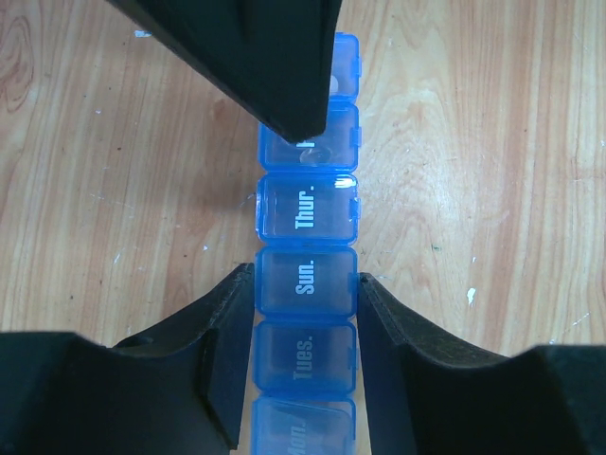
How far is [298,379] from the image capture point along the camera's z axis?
0.14 meters

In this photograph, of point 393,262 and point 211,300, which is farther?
point 393,262

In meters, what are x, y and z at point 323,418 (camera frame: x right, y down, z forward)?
(0.005, 0.067, 0.132)

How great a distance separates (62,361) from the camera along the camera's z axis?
0.04 m

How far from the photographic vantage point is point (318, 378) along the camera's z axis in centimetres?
13.6

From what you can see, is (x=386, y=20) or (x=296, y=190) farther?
(x=386, y=20)

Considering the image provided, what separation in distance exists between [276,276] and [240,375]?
38 mm

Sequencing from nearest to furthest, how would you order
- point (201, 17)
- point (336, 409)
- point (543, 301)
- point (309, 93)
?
point (201, 17) < point (309, 93) < point (336, 409) < point (543, 301)

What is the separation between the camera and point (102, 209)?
167 millimetres

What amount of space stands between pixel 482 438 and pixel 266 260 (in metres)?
0.10

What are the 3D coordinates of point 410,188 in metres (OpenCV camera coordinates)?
(0.045, -0.019, 0.165)

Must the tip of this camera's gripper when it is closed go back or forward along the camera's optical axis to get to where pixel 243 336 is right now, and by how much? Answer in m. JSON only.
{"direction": "back", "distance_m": 0.031}

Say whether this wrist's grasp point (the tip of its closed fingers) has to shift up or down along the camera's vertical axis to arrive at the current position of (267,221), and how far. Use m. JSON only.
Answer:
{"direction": "up", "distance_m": 0.022}

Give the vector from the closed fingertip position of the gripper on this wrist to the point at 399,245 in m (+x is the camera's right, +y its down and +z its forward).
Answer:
(0.041, -0.012, 0.014)

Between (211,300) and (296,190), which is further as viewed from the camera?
(296,190)

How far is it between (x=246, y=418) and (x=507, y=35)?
0.21m

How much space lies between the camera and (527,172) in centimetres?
16.5

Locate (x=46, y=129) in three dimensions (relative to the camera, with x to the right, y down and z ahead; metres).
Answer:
(-0.122, -0.047, 0.170)

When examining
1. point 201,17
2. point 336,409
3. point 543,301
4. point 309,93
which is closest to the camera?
point 201,17

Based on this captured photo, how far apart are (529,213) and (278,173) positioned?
4.44 inches

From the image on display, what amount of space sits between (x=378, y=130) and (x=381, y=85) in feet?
0.07

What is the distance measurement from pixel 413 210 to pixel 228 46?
115 millimetres

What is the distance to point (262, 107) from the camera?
0.279 ft

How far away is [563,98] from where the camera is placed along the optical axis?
6.55 inches

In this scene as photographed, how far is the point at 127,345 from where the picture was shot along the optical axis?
70 millimetres

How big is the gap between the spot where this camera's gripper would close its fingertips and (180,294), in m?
0.06

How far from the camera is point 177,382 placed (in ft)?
0.20
